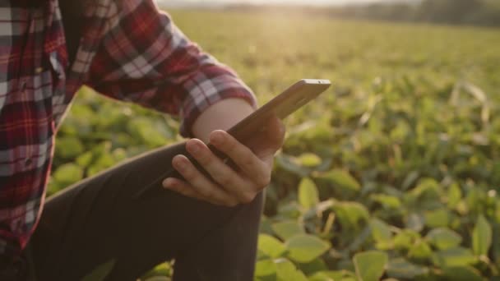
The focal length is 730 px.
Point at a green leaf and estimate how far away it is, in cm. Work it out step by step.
Position in the image: (306, 247)
Edges: (286, 248), (329, 246)
Apparent span = √((329 − 286)² + (248 − 246)²) = 43 px
Actual span ≈ 5.8 cm
Depth = focal length × actual span ÷ apparent span = 730 × 5.8 ÷ 43 = 98.5 cm
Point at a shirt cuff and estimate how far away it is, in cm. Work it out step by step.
Position in the image: (210, 97)
Edges: (181, 112), (242, 81)
Apparent span = √((242 − 181)² + (112 − 81)²) = 68 px
Actual span ≈ 8.3 cm
Depth = focal length × actual span ÷ apparent span = 730 × 8.3 ÷ 68 = 89.1 cm
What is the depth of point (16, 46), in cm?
75.7
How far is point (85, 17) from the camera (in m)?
0.824
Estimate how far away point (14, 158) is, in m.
0.775
